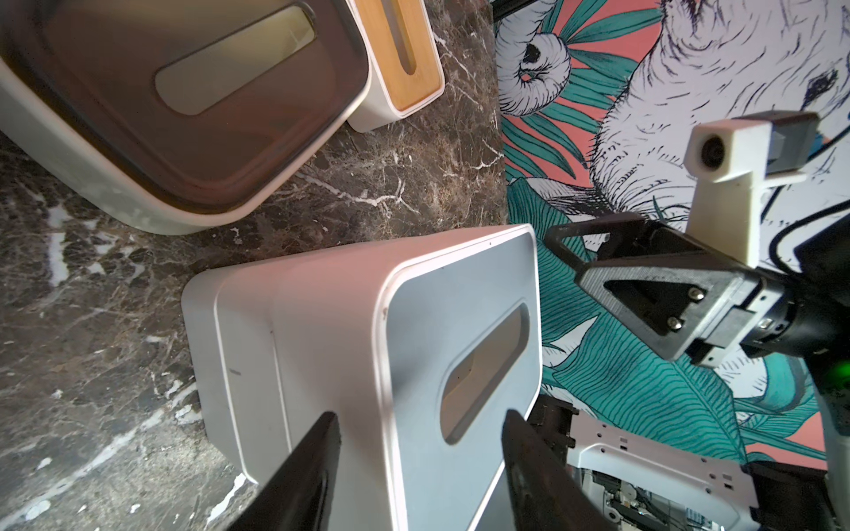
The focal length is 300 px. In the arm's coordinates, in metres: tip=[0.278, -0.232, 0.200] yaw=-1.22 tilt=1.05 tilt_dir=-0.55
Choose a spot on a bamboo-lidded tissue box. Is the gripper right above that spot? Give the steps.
Bamboo-lidded tissue box: at (408, 82)
Spot straight below the gripper: (407, 422)
Gap right in the picture ≈ 0.148 m
Gap up in the picture ≈ 0.241 m
Picture right, in the arm's axes = (cos(yaw), sin(yaw)) = (cos(-1.22), sin(-1.22)) = (0.344, -0.939)
Picture up, in the arm's axes = (-sin(yaw), cos(yaw)) = (0.939, 0.344)
Move = gap right × picture right + gap up × picture up = 0.148 × (0.344, -0.939) + 0.241 × (0.939, 0.344) = (0.277, -0.056) m
New position = tip + move = (0.278, -0.232) + (0.277, -0.056) = (0.555, -0.288) m
Length of the move = √(0.277² + (-0.056)²) = 0.283 m
Lined up (within 0.02 m)? 0.283 ≥ 0.02, so no
